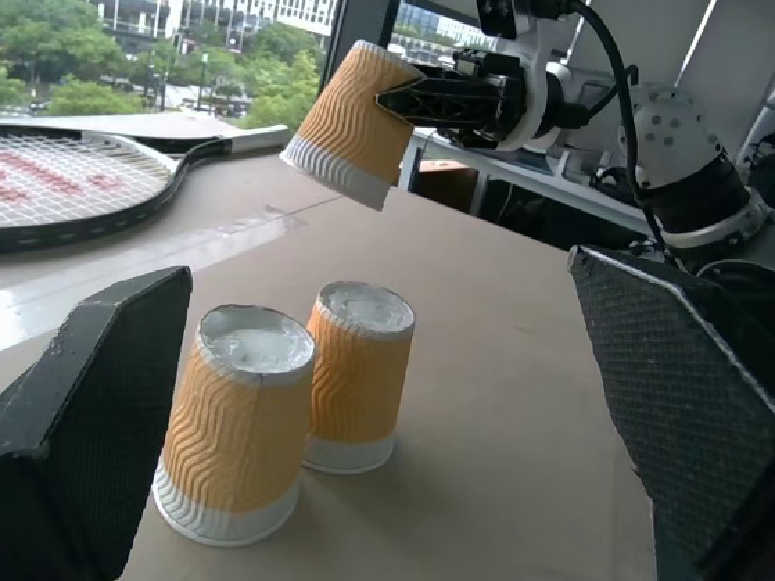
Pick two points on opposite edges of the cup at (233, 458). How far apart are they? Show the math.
Real size ≈ 10.2 cm
Opposite edges: (211, 543), (273, 310)
Size in pixels = √((273 − 211)² + (543 − 310)²) = 241 px
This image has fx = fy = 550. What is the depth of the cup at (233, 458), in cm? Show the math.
Distance = focal length × real size ÷ size in pixels = 550 × 10.2 ÷ 241 = 23.3 cm
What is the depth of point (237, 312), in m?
0.248
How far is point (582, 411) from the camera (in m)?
0.390
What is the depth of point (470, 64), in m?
0.354
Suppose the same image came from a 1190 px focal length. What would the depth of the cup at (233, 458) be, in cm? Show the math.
Distance = focal length × real size ÷ size in pixels = 1190 × 10.2 ÷ 241 = 50.4 cm
